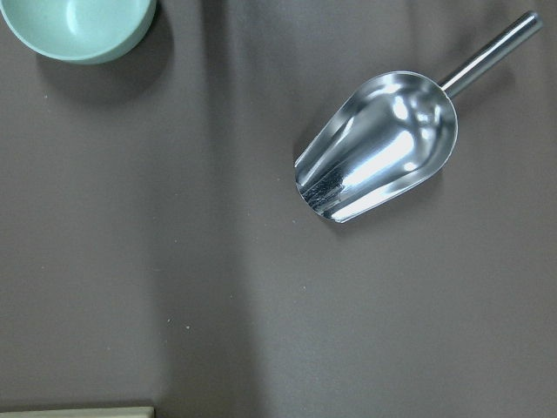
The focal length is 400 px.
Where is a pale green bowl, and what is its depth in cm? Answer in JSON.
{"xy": [70, 30], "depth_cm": 37.9}
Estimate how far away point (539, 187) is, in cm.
37.3
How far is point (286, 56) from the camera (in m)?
0.383
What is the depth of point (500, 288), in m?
0.374
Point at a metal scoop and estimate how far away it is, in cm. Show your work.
Pixel: (389, 138)
Endpoints: (387, 73), (455, 141)
Size in pixels = sqrt((455 - 387)^2 + (141 - 73)^2) = 96 px
Actual size: about 8.0 cm
Distance = focal length * actual size / size in pixels = 400 * 8.0 / 96 = 33.3 cm
